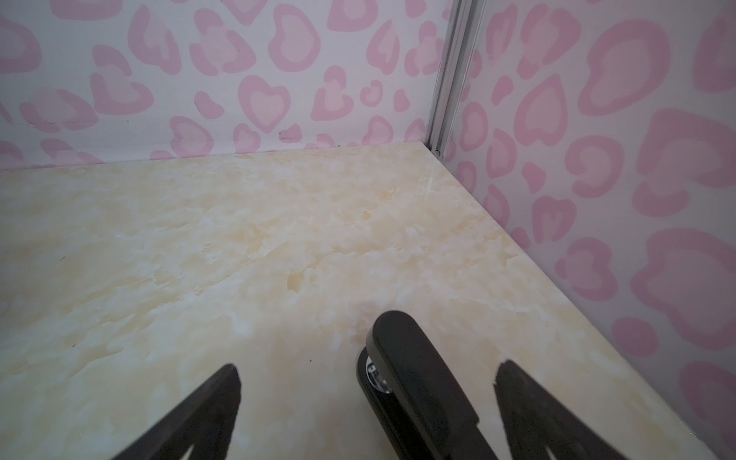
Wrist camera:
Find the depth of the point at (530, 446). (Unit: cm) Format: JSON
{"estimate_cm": 7.5}
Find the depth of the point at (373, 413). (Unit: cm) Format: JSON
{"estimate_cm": 16.4}
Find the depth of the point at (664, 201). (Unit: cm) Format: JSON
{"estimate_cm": 21.7}
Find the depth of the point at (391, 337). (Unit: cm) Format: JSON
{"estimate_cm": 13.7}
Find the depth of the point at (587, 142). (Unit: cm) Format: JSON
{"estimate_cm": 26.7}
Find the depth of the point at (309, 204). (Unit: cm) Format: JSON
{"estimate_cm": 31.1}
